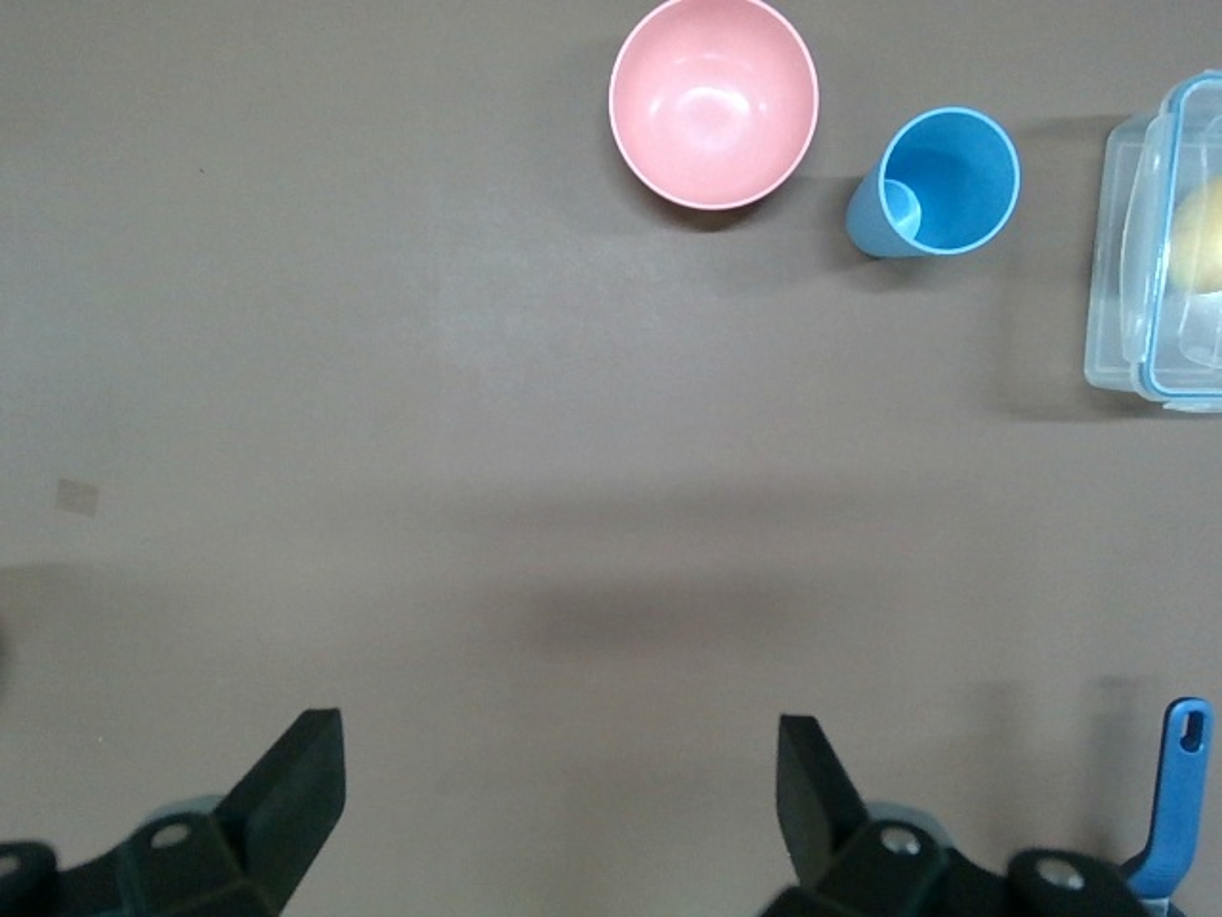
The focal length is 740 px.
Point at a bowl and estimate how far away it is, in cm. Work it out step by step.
Location: (715, 85)
Endpoints: (610, 105), (818, 105)
Size in the image = 818 − 610 = 208 px
True size ≈ 13.3 cm
Distance = focal length × true size ÷ size in the image = 740 × 13.3 ÷ 208 = 47.3 cm
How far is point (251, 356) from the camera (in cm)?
53.9
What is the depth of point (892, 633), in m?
0.57
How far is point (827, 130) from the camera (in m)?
0.52
